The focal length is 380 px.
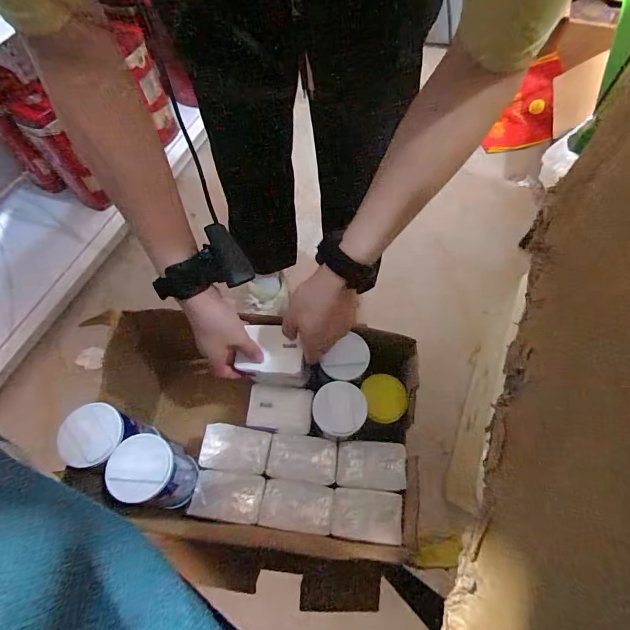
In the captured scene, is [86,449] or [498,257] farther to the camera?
[498,257]

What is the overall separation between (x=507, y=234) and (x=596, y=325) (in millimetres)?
1123

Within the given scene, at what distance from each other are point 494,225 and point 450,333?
440 millimetres

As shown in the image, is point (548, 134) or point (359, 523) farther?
point (548, 134)

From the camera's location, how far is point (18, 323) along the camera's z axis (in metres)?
0.970

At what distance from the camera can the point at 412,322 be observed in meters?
1.091

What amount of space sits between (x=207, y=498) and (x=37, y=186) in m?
1.017

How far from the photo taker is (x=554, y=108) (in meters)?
1.096

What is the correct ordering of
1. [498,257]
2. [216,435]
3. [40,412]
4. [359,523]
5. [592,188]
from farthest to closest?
[498,257] → [40,412] → [216,435] → [359,523] → [592,188]

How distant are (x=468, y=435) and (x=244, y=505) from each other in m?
0.627

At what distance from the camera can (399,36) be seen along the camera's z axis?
46.0 centimetres

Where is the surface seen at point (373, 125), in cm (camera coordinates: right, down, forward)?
(7.9, -25.7, 52.1)

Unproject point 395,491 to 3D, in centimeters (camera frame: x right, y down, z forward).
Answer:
(10.0, 21.9, 47.9)

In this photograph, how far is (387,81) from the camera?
491mm

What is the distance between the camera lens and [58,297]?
39.98 inches

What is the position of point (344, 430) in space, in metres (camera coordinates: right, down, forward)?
(0.035, 0.137, 0.455)

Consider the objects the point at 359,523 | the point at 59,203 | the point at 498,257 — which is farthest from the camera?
the point at 498,257

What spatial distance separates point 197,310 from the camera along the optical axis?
1.333 ft

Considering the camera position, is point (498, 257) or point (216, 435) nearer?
point (216, 435)

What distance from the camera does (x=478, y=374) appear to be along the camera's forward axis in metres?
0.972

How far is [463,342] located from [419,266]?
11.15 inches

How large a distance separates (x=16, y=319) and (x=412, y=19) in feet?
3.535

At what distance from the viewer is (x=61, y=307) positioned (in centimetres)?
101.1
